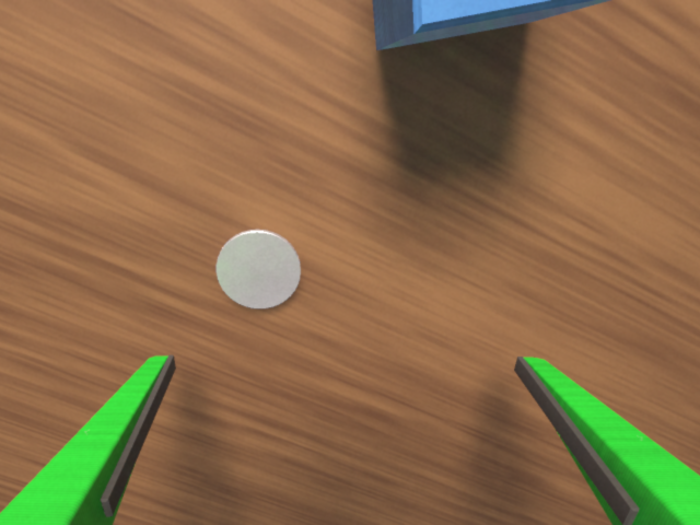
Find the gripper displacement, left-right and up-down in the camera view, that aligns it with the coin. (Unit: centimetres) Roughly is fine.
left 2, up 2
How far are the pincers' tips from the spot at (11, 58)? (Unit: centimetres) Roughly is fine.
11
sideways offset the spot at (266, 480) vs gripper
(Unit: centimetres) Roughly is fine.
left 2
